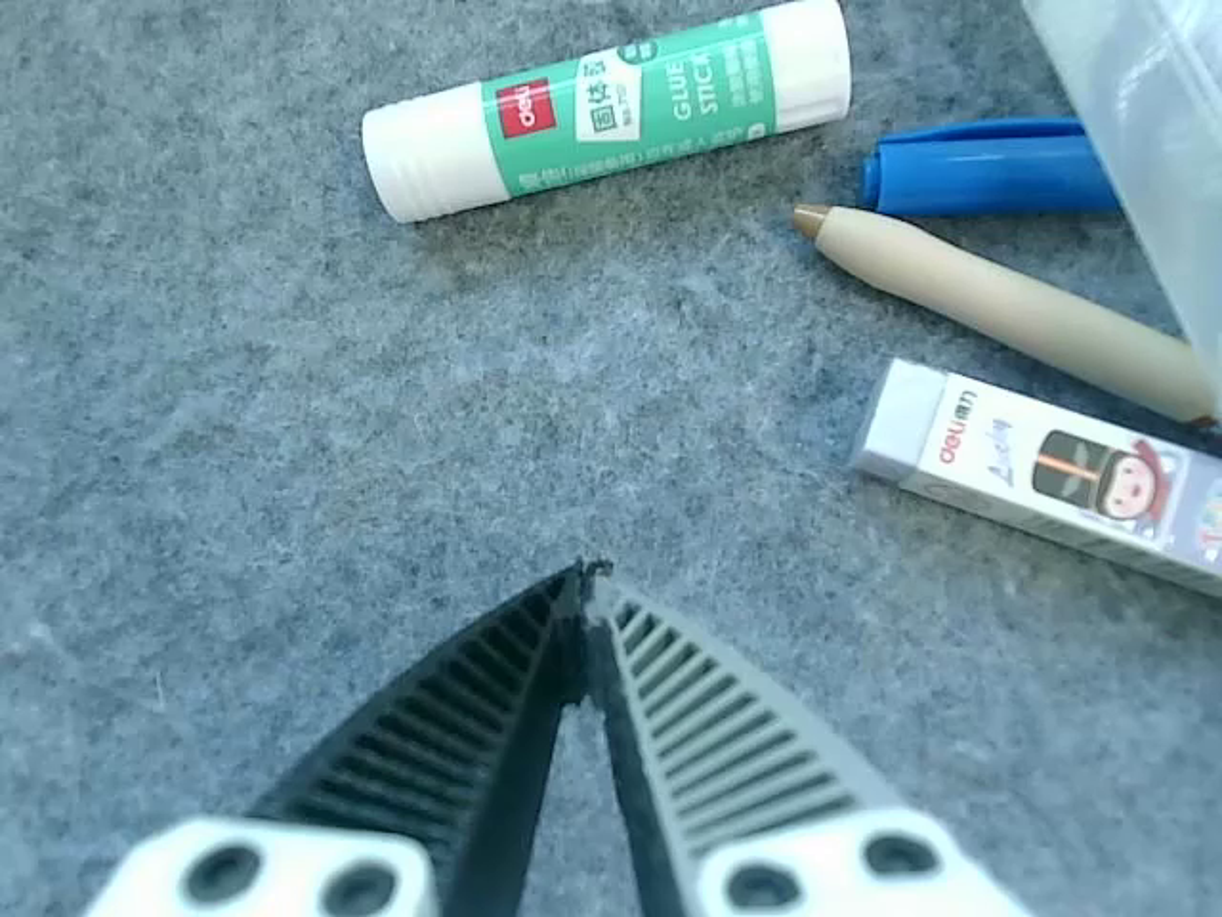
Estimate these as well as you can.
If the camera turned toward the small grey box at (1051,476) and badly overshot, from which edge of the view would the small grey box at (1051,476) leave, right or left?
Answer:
Left
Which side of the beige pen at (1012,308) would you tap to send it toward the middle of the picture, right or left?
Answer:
Right
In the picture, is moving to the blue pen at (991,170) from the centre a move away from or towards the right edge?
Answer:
Towards
